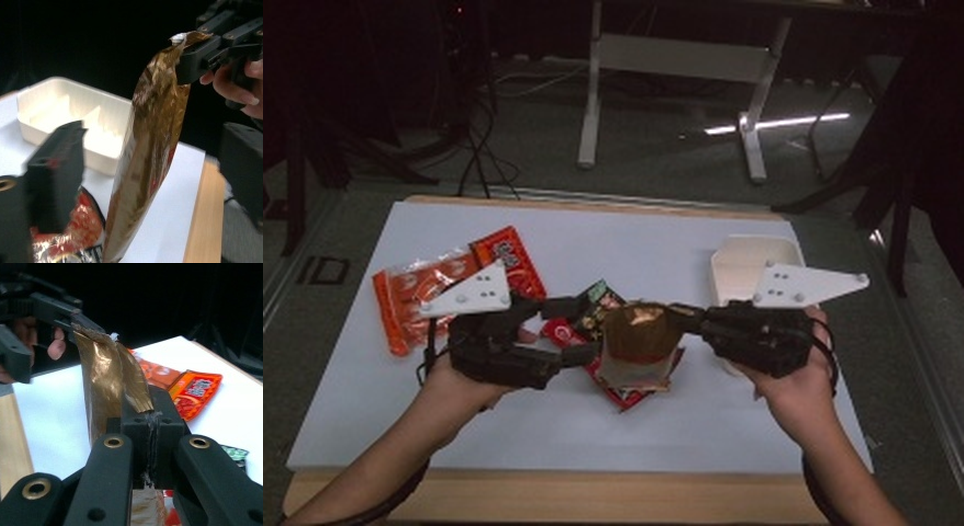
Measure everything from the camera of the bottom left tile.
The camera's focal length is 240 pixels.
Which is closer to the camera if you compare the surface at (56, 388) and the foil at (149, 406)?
Going with the foil at (149, 406).
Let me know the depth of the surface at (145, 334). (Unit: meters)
I'd say 1.545 m.
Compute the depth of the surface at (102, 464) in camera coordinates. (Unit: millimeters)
Its depth is about 62 mm.
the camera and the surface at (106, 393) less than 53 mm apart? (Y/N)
N.
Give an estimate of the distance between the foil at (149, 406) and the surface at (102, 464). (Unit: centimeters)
3.7 cm
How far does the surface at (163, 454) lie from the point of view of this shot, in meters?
The camera is 0.081 m from the surface at (163, 454).
